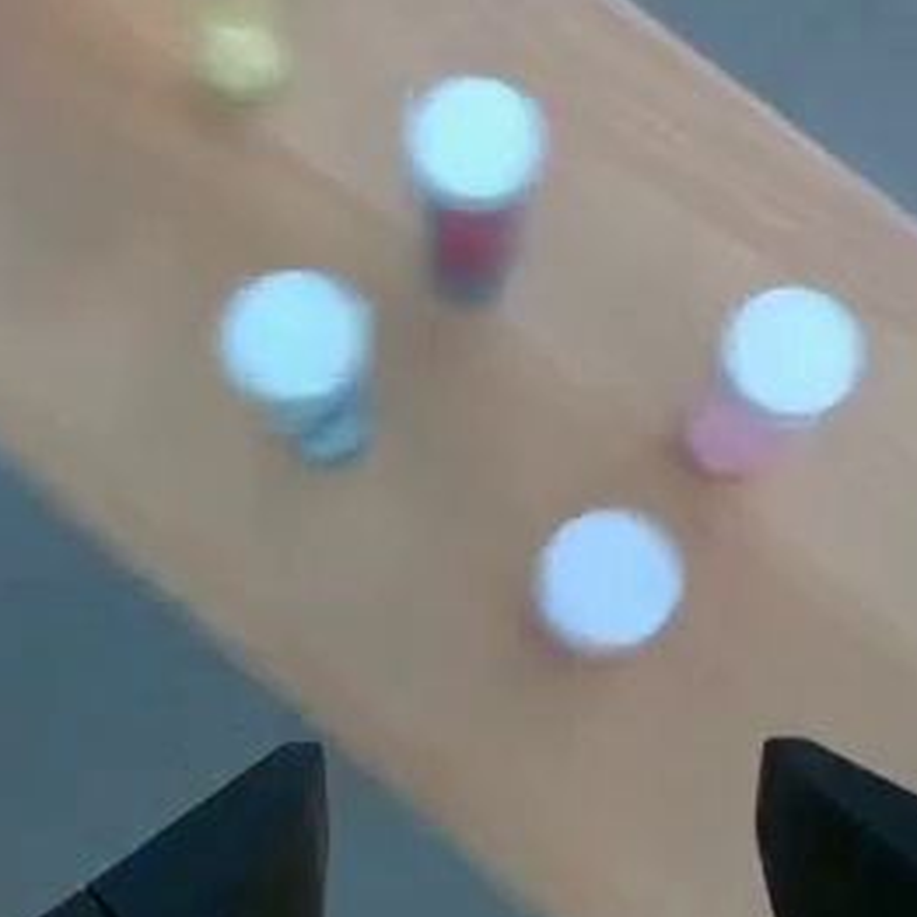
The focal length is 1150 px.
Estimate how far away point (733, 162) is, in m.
0.293
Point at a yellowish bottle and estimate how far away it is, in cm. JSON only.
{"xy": [239, 50], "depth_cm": 27.8}
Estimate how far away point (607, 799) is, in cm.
27.2
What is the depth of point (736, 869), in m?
0.270
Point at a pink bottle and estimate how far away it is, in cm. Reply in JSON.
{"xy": [792, 355], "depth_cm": 22.1}
